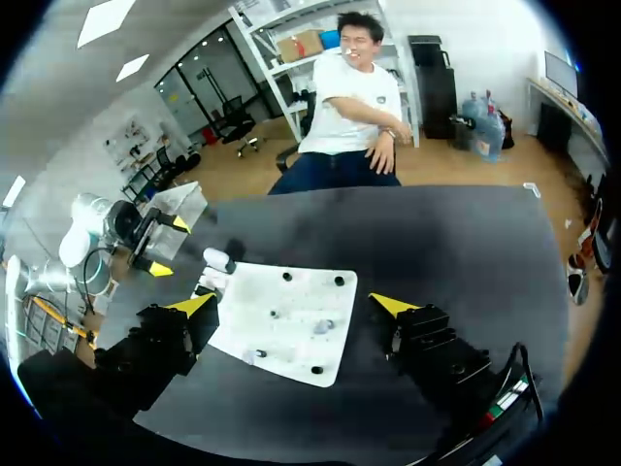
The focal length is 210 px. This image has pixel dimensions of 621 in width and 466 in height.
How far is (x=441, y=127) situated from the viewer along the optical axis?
4.765 feet

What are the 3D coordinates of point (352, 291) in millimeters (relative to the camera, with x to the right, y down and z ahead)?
(70, 85, 253)

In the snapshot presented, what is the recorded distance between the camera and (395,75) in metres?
1.299

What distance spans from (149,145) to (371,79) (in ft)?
15.180

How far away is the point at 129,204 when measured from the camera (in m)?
0.288

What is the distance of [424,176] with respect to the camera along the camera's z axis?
1.329 m

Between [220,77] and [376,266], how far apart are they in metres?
4.505

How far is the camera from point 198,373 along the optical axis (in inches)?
9.54

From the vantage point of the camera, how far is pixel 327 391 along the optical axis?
18.1cm

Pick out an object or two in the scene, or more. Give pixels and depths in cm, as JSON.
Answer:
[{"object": "board", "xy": [292, 340], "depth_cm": 23.8}, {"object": "case", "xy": [220, 256], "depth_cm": 34.2}]

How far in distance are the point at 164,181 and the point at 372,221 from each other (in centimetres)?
389.1

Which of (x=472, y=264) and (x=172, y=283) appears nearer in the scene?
(x=472, y=264)

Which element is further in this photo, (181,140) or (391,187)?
(181,140)

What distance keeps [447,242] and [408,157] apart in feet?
5.270

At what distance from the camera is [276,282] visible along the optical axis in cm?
30.9

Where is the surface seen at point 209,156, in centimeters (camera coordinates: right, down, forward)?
(-181.7, -140.6, 370.6)

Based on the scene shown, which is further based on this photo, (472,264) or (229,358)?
(229,358)

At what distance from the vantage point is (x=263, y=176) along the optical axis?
2.222 m
